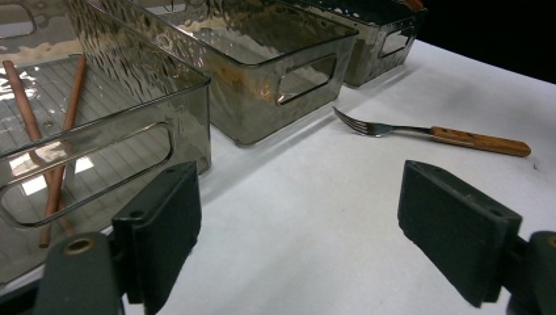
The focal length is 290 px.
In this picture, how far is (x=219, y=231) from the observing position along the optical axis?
7.35 inches

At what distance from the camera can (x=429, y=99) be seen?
362 mm

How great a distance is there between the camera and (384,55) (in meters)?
0.364

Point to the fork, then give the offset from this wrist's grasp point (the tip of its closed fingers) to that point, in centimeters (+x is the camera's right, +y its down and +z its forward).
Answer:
(433,133), offset (14.6, -3.2, 17.0)

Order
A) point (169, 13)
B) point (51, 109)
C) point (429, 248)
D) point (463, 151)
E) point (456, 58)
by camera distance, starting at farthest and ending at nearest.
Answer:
1. point (456, 58)
2. point (169, 13)
3. point (463, 151)
4. point (51, 109)
5. point (429, 248)

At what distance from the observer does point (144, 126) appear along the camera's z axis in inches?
6.21

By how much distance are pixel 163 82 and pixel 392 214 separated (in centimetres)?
20.4

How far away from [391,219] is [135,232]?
19.0 cm

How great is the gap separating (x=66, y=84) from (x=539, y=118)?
1.804ft

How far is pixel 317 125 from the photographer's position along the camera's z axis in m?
0.290

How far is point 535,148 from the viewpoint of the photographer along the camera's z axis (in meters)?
0.302

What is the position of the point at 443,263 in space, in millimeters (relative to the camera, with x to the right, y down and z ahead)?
(47, 30, 81)

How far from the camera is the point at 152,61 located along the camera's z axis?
22.0cm

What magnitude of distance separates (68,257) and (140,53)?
0.697 feet

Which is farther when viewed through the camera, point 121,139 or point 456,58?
point 456,58

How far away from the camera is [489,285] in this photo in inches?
2.69

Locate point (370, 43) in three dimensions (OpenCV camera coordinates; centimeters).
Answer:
(10.4, -12.8, 32.0)

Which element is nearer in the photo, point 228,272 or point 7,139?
point 228,272
